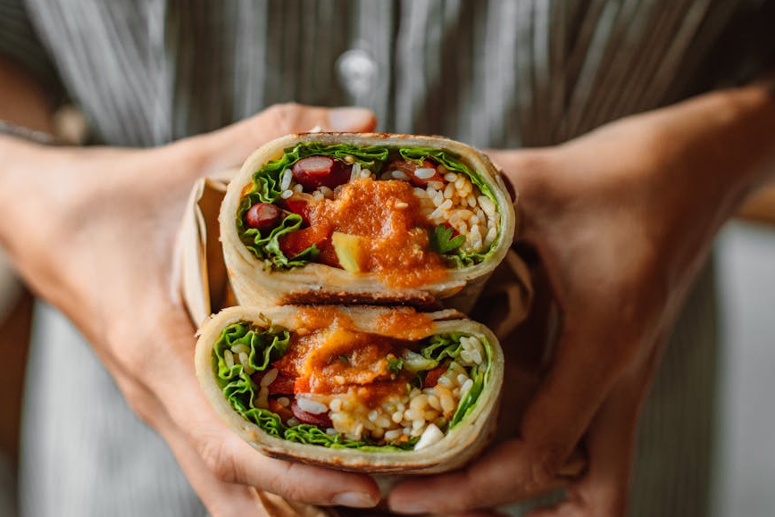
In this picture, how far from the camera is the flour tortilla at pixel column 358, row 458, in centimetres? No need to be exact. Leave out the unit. 31
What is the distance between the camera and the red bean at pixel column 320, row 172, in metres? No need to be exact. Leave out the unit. 0.31
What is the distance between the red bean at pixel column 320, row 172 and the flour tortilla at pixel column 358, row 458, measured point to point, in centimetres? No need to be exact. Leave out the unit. 7
